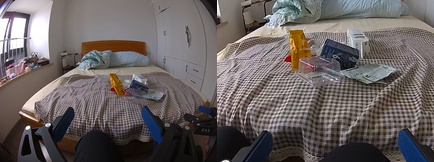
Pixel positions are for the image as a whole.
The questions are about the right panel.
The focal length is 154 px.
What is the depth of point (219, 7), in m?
1.318
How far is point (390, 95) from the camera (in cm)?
39.0
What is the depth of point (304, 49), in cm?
56.4
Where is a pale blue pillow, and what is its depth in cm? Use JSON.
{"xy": [361, 4], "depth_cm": 130.0}
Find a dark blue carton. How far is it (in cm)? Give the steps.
Position in the image: (340, 55)
Edge pixels: (321, 49), (357, 62)
Size in the image = √((357 - 321)² + (62 - 49)²) = 38 px
Physical size ≈ 12.7 cm
Depth = focal length · physical size / size in the image = 154 · 12.7 / 38 = 51.5 cm
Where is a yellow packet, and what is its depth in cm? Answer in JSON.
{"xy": [298, 48], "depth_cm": 56.8}
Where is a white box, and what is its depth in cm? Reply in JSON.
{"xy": [358, 39], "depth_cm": 61.5}
